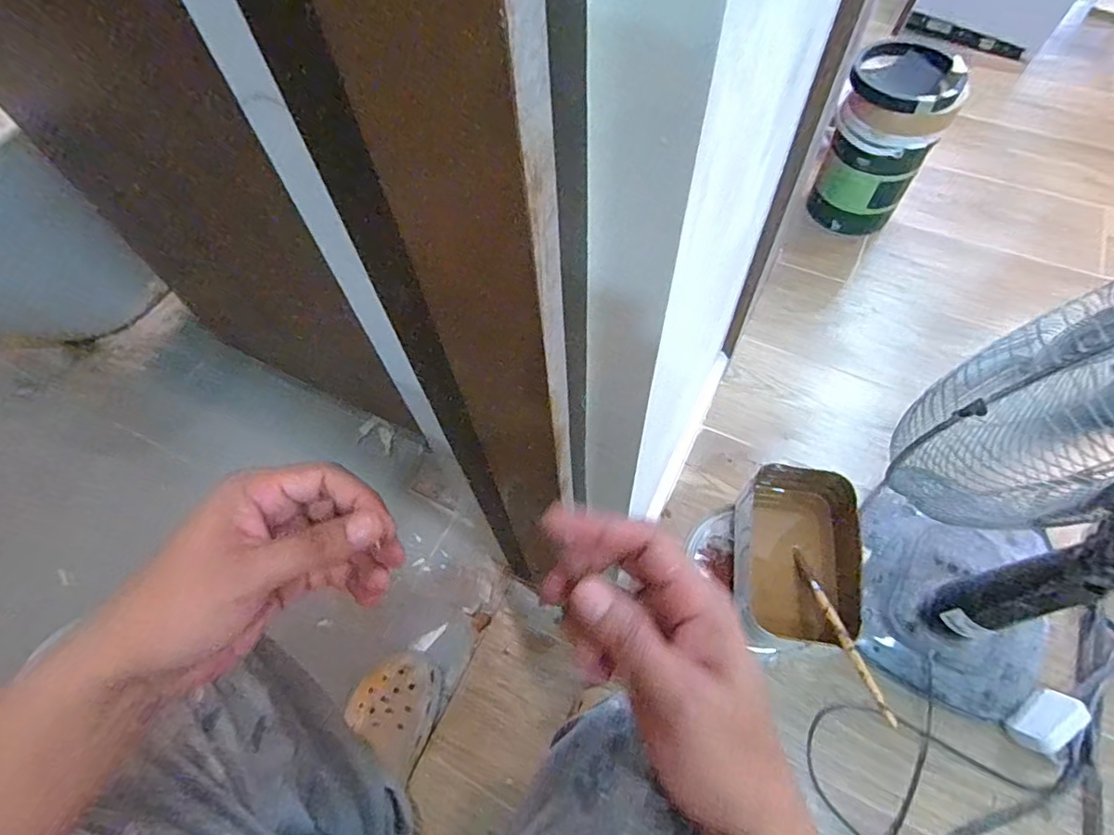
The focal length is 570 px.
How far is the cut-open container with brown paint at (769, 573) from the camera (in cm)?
58.4
